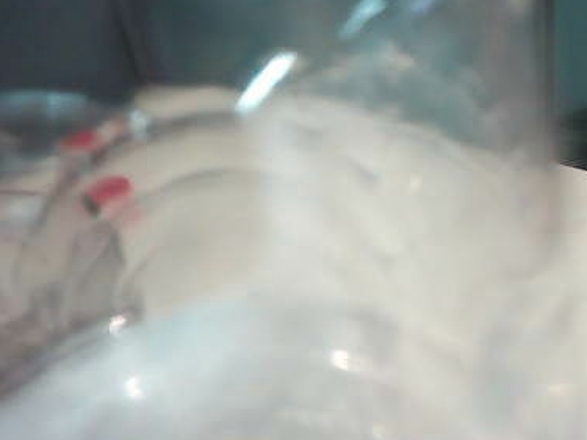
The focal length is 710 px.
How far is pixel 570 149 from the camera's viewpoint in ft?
6.783

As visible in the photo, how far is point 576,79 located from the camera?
6.503 feet

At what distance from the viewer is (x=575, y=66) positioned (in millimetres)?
1962

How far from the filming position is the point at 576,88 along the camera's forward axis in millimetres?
1995

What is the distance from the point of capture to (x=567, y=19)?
1.890 meters
